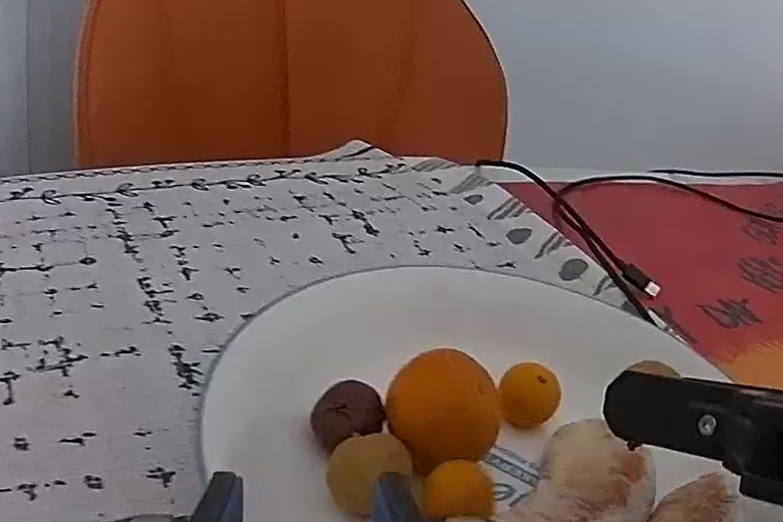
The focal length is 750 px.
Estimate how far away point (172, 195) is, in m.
0.427
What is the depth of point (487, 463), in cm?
25.9
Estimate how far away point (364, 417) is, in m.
0.243
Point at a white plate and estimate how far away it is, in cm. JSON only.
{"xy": [359, 324], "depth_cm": 28.2}
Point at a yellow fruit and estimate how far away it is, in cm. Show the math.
Location: (532, 393)
Edge pixels: (525, 361), (535, 427)
Size in the image = sqrt((535 - 525)^2 + (427 - 361)^2) = 67 px
Actual size: about 2.5 cm
Distance = focal length * actual size / size in the image = 750 * 2.5 / 67 = 28.0 cm
